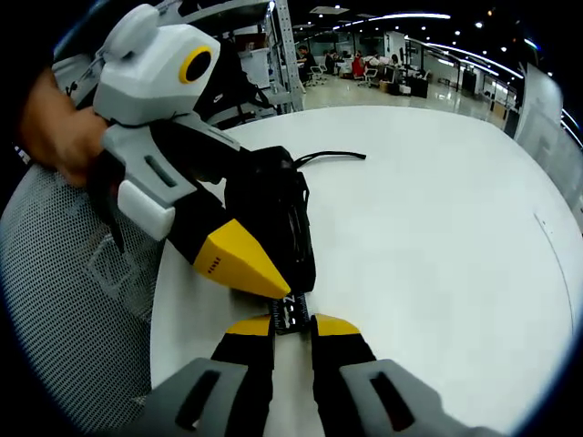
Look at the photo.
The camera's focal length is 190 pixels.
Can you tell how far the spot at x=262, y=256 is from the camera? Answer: The spot at x=262, y=256 sits about 3.6 inches away.
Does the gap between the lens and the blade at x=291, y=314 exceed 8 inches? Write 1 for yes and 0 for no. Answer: 0
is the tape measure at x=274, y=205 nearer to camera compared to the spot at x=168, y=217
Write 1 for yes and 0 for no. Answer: 0
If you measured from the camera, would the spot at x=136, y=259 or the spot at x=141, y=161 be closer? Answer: The spot at x=141, y=161, it seems.
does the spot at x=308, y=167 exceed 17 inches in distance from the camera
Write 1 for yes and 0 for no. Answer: 0
